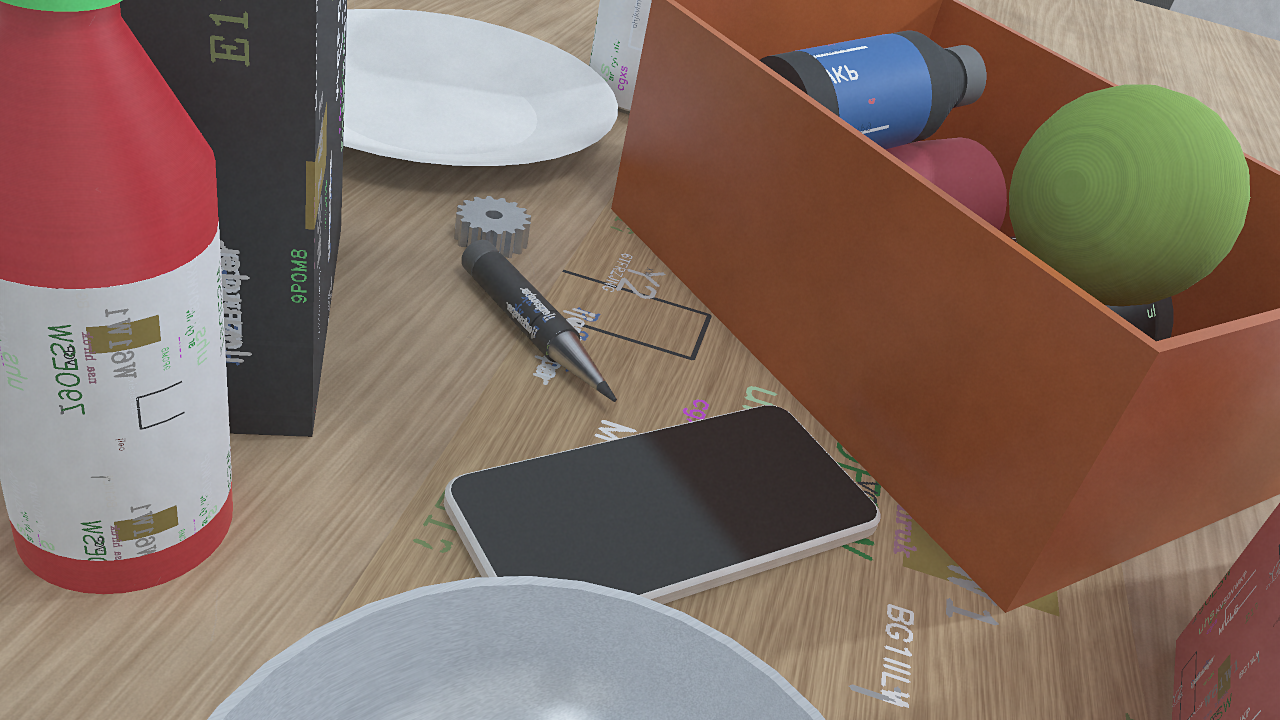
Tell me the distance between the point at (1024, 21) and the phone at (664, 507). (Unit: millimetres) Reply in plain English. Answer: Best guess: 864 millimeters.
Say which is nearer to the lens: the plate at (466, 92) or the point at (187, 290). Reply in plain English. Answer: The point at (187, 290), by the look of it.
Tell me the distance from the viewpoint to the phone at (664, 507). (Unit: millimetres) Reply in plain English. Answer: It's 388 millimeters away.
Could you work out the distance between the point at (187, 290) and the bottle at (887, 83)? (Unit: millimetres) Reply in plain English. Answer: Roughly 330 millimeters in a straight line.
Depth comparison between the bottle at (887, 83) and the point at (1024, 21): which is farther? Reply in plain English. Answer: the point at (1024, 21)
Which of the point at (1177, 291) or the point at (788, 371) is the shorter distance from the camera? Reply in plain English. Answer: I'd say the point at (1177, 291).
Tell me the distance from the camera to the point at (345, 330). (Unit: millimetres) Reply in plain English. Answer: 451 millimeters.
i need the depth for the marker at (532, 313)
(Unit: millimetres) Reply in plain English. Answer: The depth is 459 millimeters.
